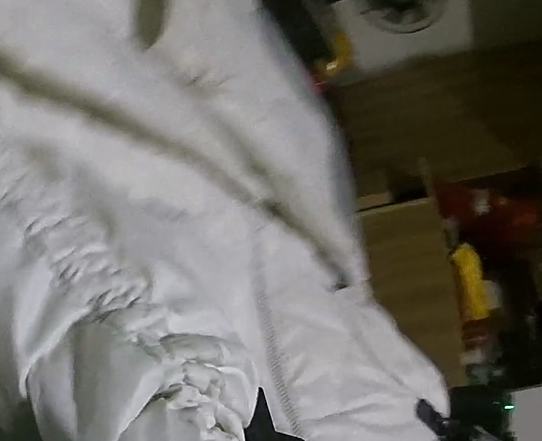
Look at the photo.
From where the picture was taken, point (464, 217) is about 1.96 metres away.
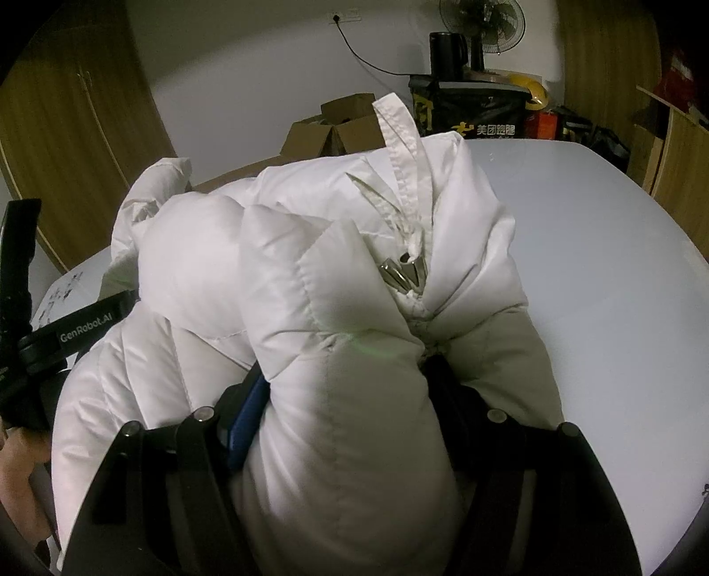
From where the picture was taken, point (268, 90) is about 1.11 metres away.
